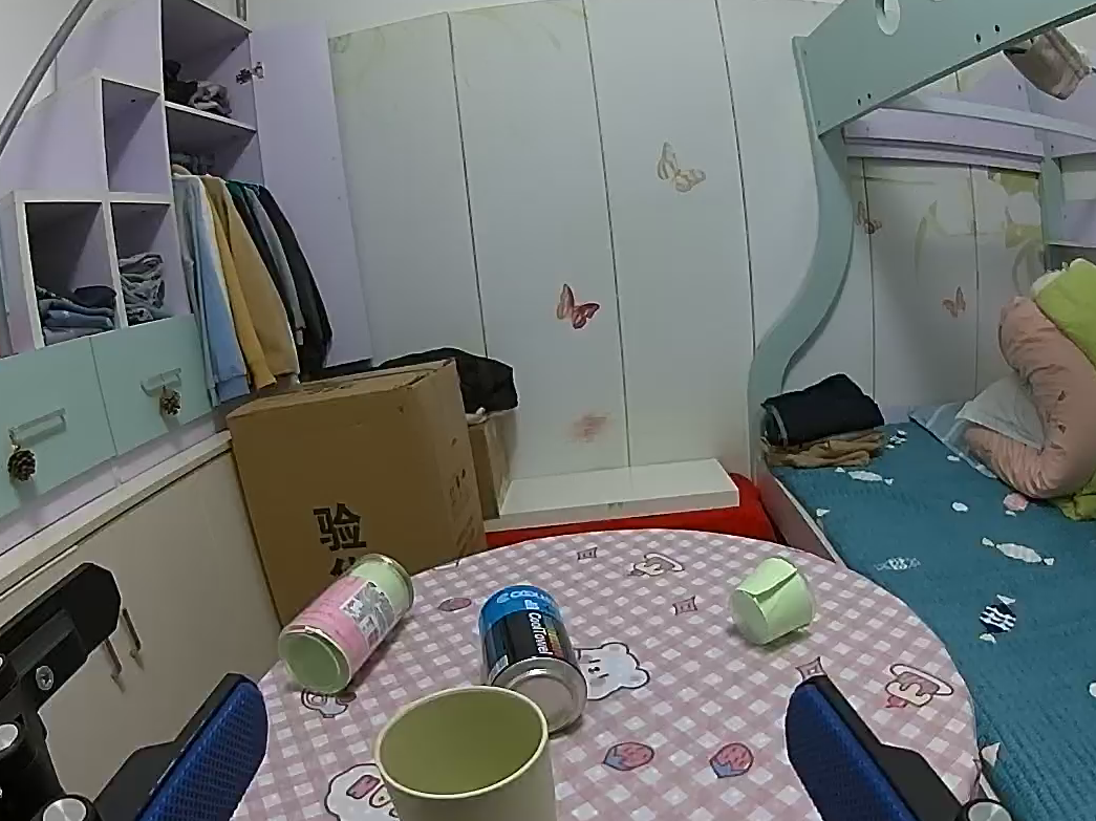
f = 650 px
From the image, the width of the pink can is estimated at 2.5 inches.
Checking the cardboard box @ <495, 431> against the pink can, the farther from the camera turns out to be the cardboard box.
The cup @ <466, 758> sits 12.5 inches from the camera.
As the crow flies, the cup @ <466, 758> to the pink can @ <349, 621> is 8.7 inches.
